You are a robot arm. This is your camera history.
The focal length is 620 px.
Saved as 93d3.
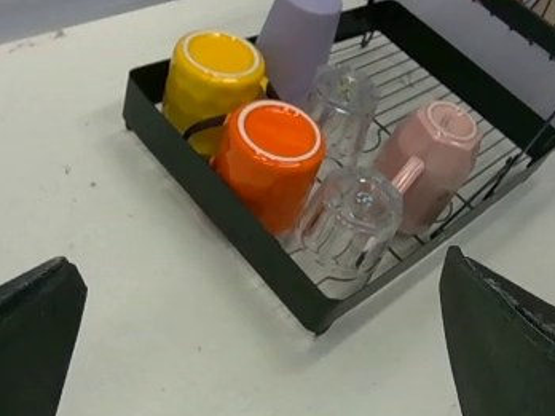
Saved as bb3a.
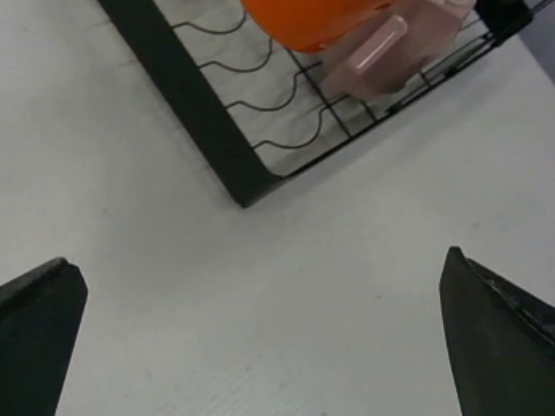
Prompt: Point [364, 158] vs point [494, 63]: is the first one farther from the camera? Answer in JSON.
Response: {"result": false}

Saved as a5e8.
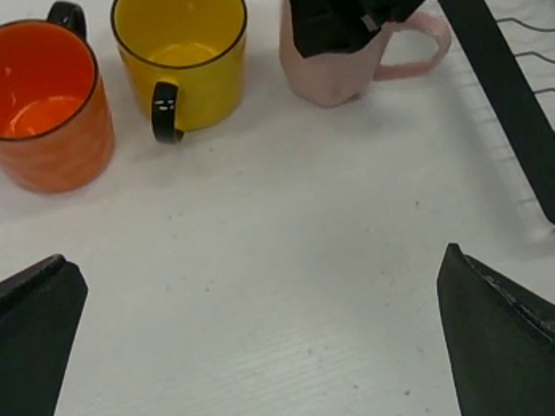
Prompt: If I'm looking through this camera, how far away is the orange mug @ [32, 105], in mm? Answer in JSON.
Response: {"result_mm": 443}

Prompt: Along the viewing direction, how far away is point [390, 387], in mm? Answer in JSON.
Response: {"result_mm": 395}

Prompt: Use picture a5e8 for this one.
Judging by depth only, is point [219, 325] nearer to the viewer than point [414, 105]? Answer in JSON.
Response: {"result": true}

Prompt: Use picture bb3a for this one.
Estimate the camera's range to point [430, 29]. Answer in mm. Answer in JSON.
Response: {"result_mm": 448}

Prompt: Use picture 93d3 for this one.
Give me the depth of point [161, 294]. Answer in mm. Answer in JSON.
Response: {"result_mm": 508}

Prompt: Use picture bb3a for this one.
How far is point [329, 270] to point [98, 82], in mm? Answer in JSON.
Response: {"result_mm": 214}

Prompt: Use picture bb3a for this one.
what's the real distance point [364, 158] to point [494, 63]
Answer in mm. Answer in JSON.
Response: {"result_mm": 262}

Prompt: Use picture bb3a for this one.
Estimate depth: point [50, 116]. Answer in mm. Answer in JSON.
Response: {"result_mm": 404}

